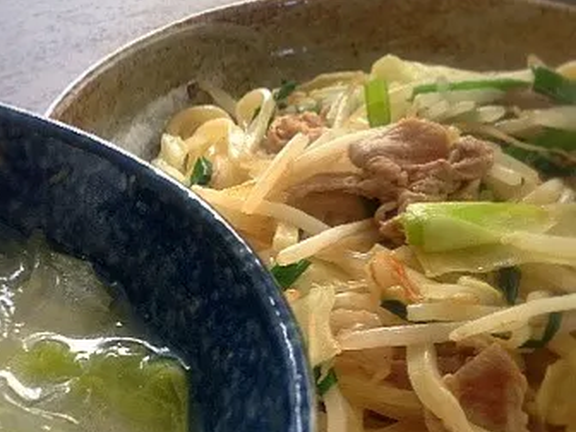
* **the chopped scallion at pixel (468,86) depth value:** 43 centimetres
